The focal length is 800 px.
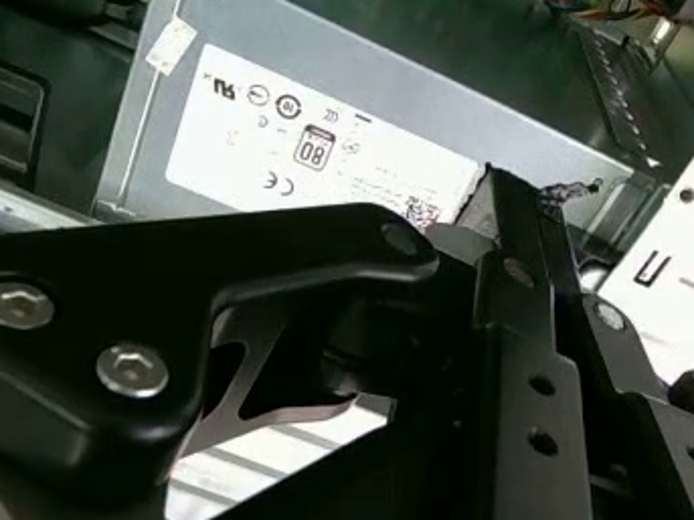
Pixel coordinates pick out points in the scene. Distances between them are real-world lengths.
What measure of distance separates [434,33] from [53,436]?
184 mm

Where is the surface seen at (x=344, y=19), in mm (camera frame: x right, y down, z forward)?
(0, -61, 206)

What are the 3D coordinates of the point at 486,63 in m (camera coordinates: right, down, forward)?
(0.041, -0.057, 0.229)

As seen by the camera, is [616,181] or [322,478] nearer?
[322,478]

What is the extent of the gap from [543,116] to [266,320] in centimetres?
13.6

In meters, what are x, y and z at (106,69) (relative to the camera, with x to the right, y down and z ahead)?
(-0.099, -0.080, 0.350)

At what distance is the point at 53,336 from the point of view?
0.077 metres

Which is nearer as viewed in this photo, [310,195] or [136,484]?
[136,484]

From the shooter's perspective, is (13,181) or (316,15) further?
(13,181)

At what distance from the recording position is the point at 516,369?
0.092 meters

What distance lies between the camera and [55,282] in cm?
8.4

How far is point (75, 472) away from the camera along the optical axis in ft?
0.239

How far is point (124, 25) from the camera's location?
1.185ft

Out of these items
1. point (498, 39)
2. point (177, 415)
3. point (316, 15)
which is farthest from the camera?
point (498, 39)

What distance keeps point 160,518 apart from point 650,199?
0.554 feet

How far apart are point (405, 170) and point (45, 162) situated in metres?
0.124

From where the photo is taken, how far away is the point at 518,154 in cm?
21.0

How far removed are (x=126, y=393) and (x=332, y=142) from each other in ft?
0.492

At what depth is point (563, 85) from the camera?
24.4cm

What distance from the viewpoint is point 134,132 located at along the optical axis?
224 millimetres

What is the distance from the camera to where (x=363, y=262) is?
10.6 cm

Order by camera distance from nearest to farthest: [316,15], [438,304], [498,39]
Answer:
1. [438,304]
2. [316,15]
3. [498,39]
